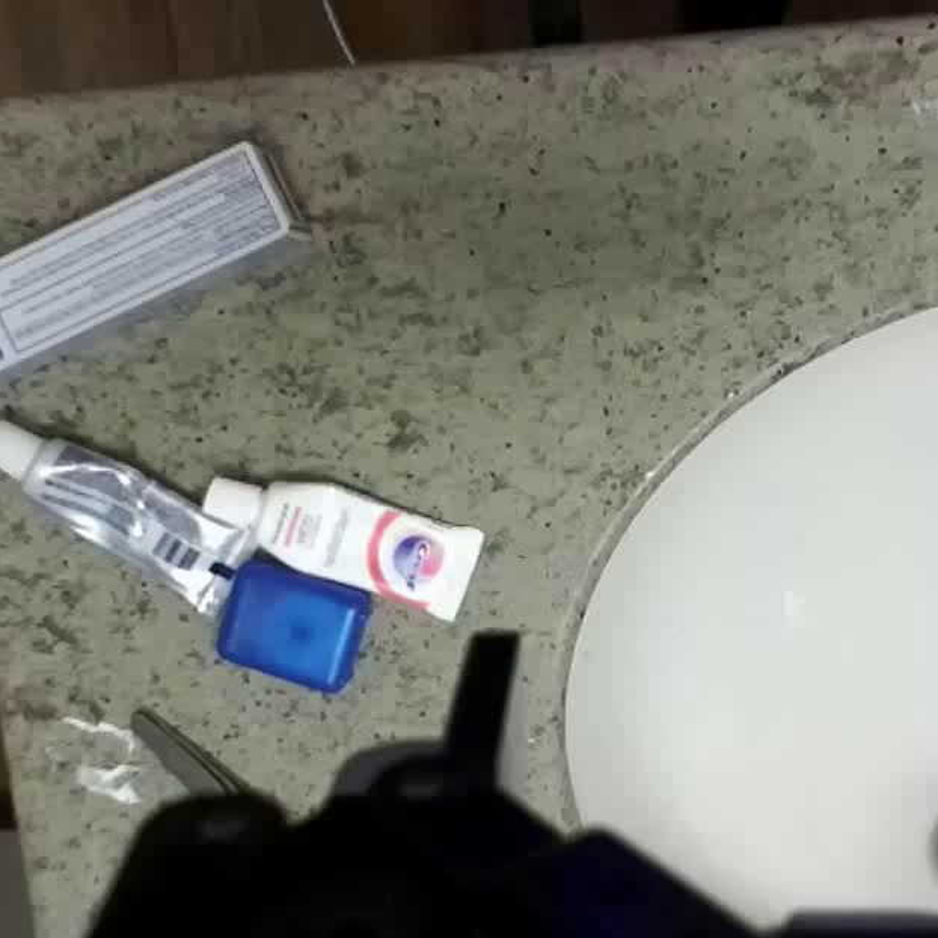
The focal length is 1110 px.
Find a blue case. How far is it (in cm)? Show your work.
Location: (296, 626)
Opposite edges: (226, 601), (359, 646)
Apparent span = √((359 - 226)² + (646 - 601)²) = 140 px
True span ≈ 5.3 cm
Depth = focal length × true span / apparent span = 1110 × 5.3 / 140 = 42.0 cm
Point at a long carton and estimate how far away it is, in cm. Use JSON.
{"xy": [98, 270], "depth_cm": 38.9}
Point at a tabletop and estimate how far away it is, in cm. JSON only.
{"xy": [539, 287], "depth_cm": 40.9}
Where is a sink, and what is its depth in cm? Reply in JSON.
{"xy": [916, 573], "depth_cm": 43.8}
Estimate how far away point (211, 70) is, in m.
1.108
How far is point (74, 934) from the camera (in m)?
0.454
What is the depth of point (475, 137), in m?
0.400
